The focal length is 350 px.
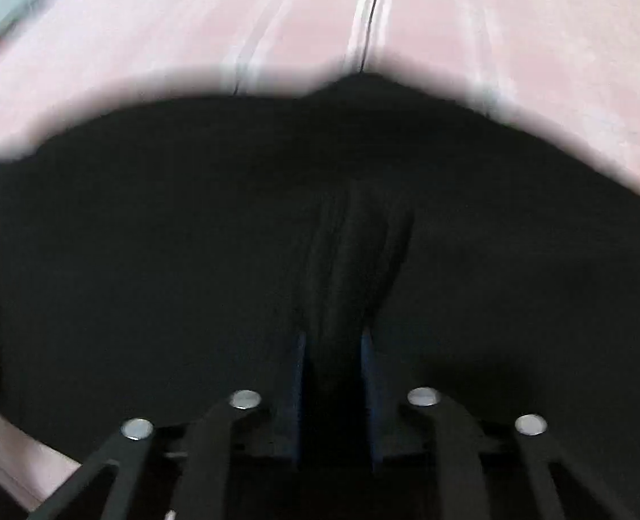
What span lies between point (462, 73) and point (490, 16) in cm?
9.6

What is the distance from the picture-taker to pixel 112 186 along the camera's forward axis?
0.636 feet

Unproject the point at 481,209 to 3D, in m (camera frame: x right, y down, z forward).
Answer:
(0.079, -0.024, 0.159)

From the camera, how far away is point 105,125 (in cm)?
21.0

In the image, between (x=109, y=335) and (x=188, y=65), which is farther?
(x=188, y=65)

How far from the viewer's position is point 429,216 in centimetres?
16.0

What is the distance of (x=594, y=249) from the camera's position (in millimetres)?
144

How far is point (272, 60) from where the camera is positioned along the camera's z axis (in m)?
0.222

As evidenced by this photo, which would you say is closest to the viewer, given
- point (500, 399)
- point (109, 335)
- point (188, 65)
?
point (500, 399)

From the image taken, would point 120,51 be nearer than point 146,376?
No

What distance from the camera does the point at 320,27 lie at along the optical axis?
0.230 m

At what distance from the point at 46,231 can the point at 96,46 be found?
0.249m

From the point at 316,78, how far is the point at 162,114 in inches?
4.10

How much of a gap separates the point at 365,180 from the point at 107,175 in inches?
6.51

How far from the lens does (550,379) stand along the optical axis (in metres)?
0.127

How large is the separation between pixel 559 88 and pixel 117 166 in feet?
1.010

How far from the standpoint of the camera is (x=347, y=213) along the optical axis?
164 millimetres

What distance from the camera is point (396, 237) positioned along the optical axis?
0.519ft

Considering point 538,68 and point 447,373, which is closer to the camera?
point 447,373

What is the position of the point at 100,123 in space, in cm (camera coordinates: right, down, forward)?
(-16.5, -9.9, 21.1)

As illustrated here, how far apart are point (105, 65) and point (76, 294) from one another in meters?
0.241

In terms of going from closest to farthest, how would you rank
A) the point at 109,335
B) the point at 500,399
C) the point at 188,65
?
1. the point at 500,399
2. the point at 109,335
3. the point at 188,65

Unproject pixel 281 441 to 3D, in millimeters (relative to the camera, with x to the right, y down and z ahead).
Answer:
(-9, 42, 73)
